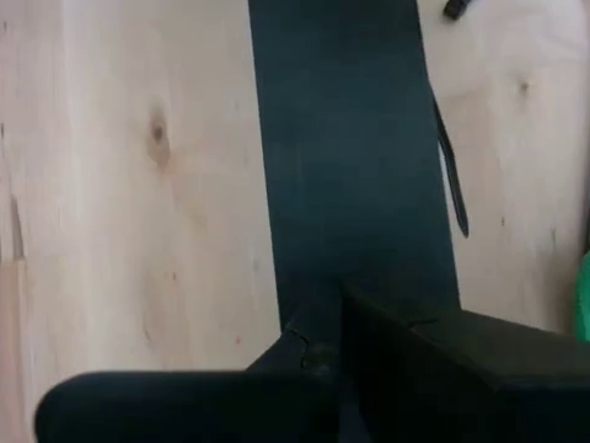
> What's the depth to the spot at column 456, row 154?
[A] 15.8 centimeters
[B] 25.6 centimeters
A
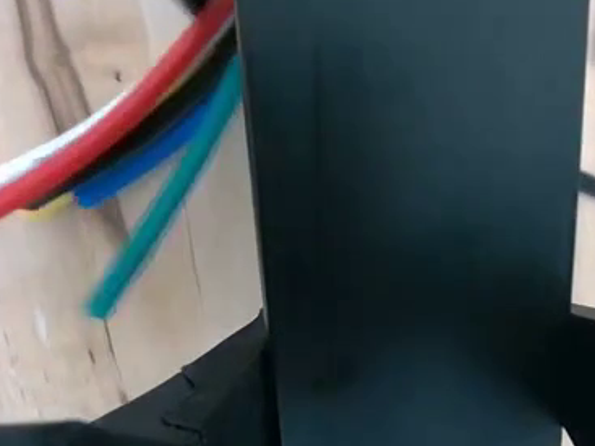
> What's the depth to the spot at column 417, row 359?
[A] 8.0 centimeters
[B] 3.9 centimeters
A
